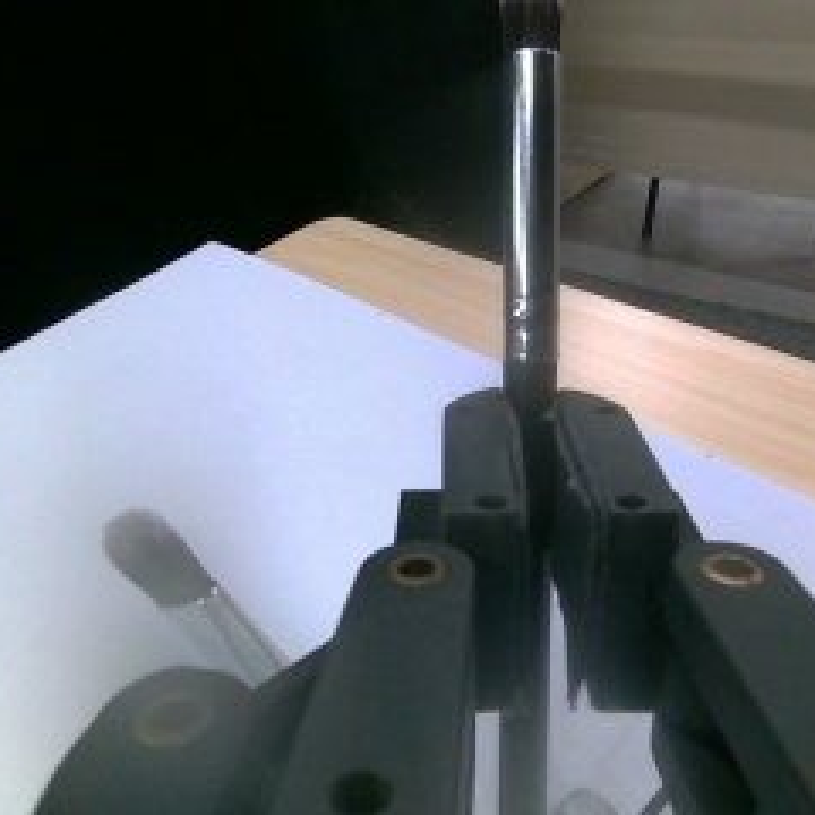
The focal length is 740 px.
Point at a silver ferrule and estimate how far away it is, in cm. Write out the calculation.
Position in the image: (531, 229)
Endpoints: (533, 49), (533, 361)
Apparent size = 361 - 49 = 312 px
True size ≈ 3.5 cm
Depth = focal length * true size / apparent size = 740 * 3.5 / 312 = 8.3 cm
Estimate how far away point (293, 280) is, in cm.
45.8
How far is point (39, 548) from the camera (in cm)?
30.9
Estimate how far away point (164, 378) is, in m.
0.395
